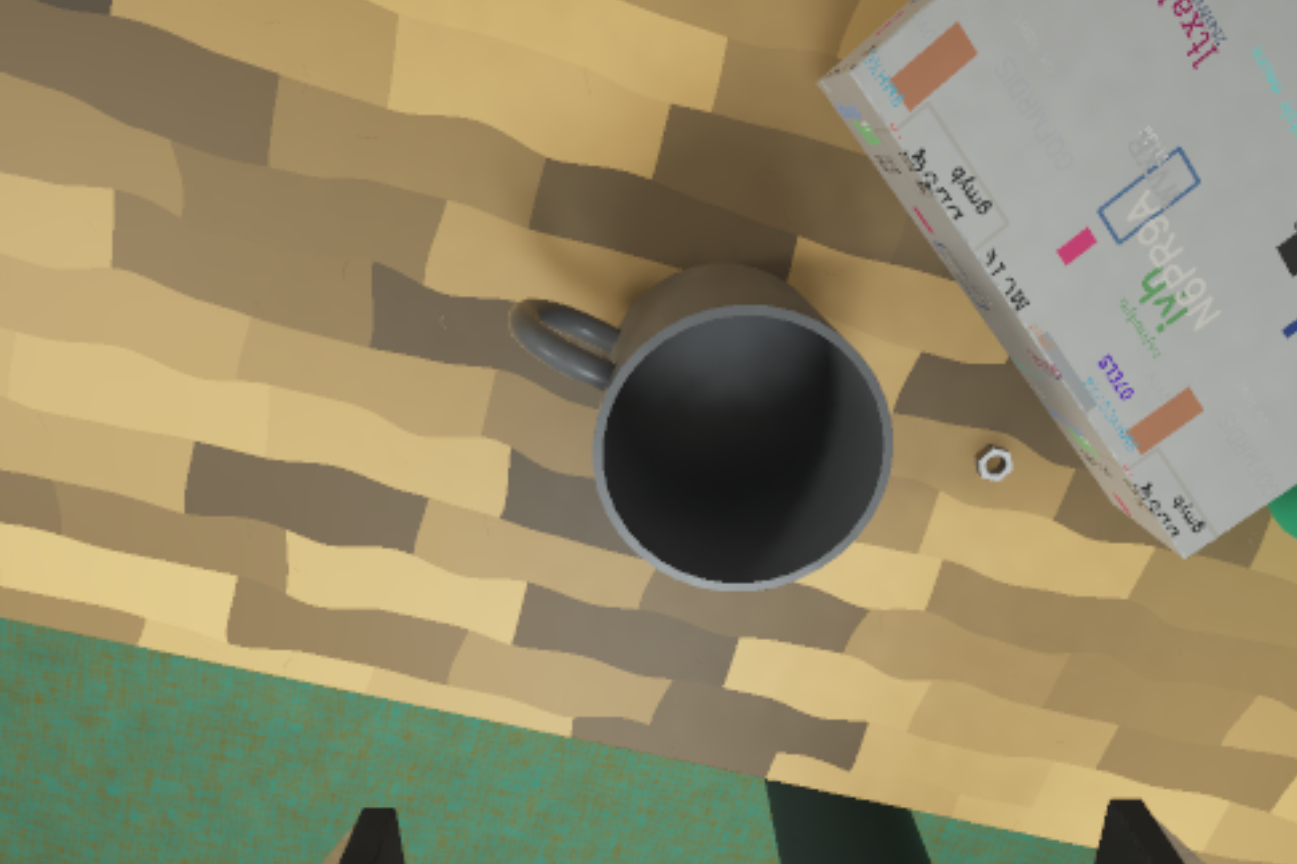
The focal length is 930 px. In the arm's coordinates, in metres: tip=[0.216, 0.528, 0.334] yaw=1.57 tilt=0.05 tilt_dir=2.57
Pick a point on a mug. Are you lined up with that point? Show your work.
Mug: pixel (726, 423)
Going straight down, the gripper lands at: (686, 404)
Offset right in the image ≈ 0.016 m
Offset up in the image ≈ -0.008 m
Image right, in the arm's axes = (cos(yaw), sin(yaw)) = (cos(1.57), sin(1.57)) = (0.001, 1.000)
Image up, in the arm's axes = (-sin(yaw), cos(yaw)) = (-1.000, 0.001)
Move = offset right × image right + offset up × image up = 0.016 × (0.001, 1.000) + (-0.008) × (-1.000, 0.001) = (0.008, 0.016) m
Goal = tip + move = (0.216, 0.528) + (0.008, 0.016) = (0.224, 0.544) m
Length of the move = √(0.008² + 0.016²) = 0.018 m
Lined up (within 0.02 m)? 0.018 < 0.02, so yes
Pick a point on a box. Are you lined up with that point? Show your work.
Box: pixel (1148, 220)
Going straight down, the gripper lands at: (686, 404)
Offset right in the image ≈ 0.145 m
Offset up in the image ≈ 0.074 m
Image right, in the arm's axes = (cos(yaw), sin(yaw)) = (cos(1.57), sin(1.57)) = (0.001, 1.000)
Image up, in the arm's axes = (-sin(yaw), cos(yaw)) = (-1.000, 0.001)
Move = offset right × image right + offset up × image up = 0.145 × (0.001, 1.000) + 0.074 × (-1.000, 0.001) = (-0.074, 0.145) m
Goal = tip + move = (0.216, 0.528) + (-0.074, 0.145) = (0.142, 0.673) m
Length of the move = √((-0.074)² + 0.145²) = 0.163 m
Lined up (within 0.02 m)? 0.163 ≥ 0.02, so no
